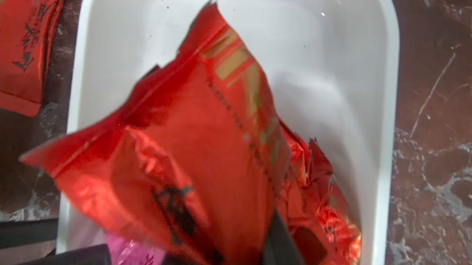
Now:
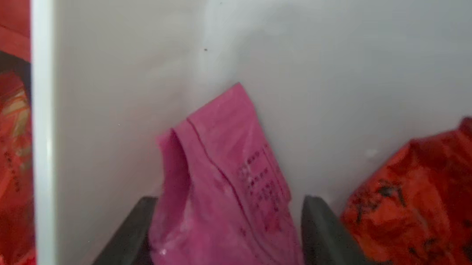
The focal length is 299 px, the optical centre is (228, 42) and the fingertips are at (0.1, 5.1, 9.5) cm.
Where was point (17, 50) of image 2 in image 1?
[18, 108]
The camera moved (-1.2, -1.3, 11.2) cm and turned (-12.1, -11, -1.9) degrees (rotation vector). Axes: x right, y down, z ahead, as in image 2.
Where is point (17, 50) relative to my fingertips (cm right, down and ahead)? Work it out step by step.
In image 1: (18, 108)
Lens distortion: small
Corrected for the turn = (18, 108) rotated by (12.1, 11, 1.9) degrees = (97, 35)
Disparity in x = 97 − 17 = 80 px
Pixels from centre = 97 − 228 = -131 px
Depth = (focal length × move right − pixels from centre × move ahead) ÷ disparity = (299 × (-1.2) − (-131) × 11.2) ÷ 80 = (-358.8 − (-1467.2)) ÷ 80 = 1108.4 ÷ 80 = 13.9 cm
Right of the camera = (x − centre x) × depth ÷ focal length = (17 − 228) × 13.9 ÷ 299 = -9.8 cm
Down from the camera = (y − centre y) × depth ÷ focal length = (50 − 42) × 13.9 ÷ 299 = 0.4 cm
Offset = (right, down, depth) − fingertips = (-9.8, 0.4, 13.9) − (0.1, 5.1, 9.5) = (-9.9, -4.7, 4.4) cm
If I closed now, would that point be between the fingertips? no
